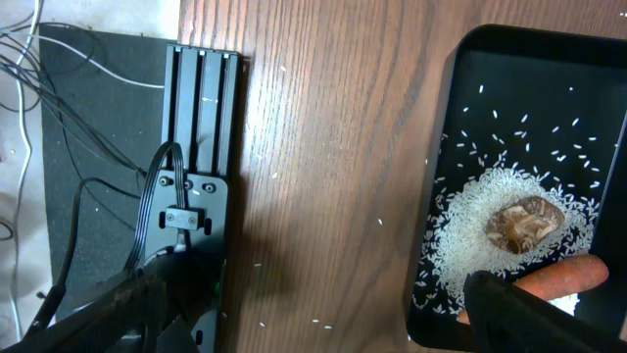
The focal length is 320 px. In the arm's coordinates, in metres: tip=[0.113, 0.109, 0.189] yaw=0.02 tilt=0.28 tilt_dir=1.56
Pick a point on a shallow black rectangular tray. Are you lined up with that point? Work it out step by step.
Shallow black rectangular tray: pixel (552, 75)
Where the gripper would land: (313, 175)
Offset right in the picture ≈ 0.206 m
Offset up in the picture ≈ 0.090 m
Picture right, in the arm's axes = (cos(yaw), sin(yaw)) = (cos(0.02), sin(0.02)) = (1.000, 0.020)
Picture up, in the arm's axes = (-sin(yaw), cos(yaw)) = (-0.020, 1.000)
Move = offset right * picture right + offset up * picture up = 0.206 * (1.000, 0.020) + 0.090 * (-0.020, 1.000) = (0.204, 0.094) m
New position = tip + move = (0.113, 0.109) + (0.204, 0.094) = (0.317, 0.203) m
Distance to move = sqrt(0.204^2 + 0.094^2) = 0.225 m
Lined up (within 0.02 m)? 0.225 >= 0.02, so no
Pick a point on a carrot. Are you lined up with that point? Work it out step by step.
Carrot: pixel (578, 274)
Where the gripper would land: (313, 175)
Offset right in the picture ≈ 0.234 m
Offset up in the picture ≈ -0.082 m
Picture right, in the arm's axes = (cos(yaw), sin(yaw)) = (cos(0.02), sin(0.02)) = (1.000, 0.020)
Picture up, in the arm's axes = (-sin(yaw), cos(yaw)) = (-0.020, 1.000)
Move = offset right * picture right + offset up * picture up = 0.234 * (1.000, 0.020) + (-0.082) * (-0.020, 1.000) = (0.236, -0.077) m
New position = tip + move = (0.113, 0.109) + (0.236, -0.077) = (0.349, 0.032) m
Distance to move = sqrt(0.236^2 + (-0.077)^2) = 0.248 m
Lined up (within 0.02 m)? 0.248 >= 0.02, so no
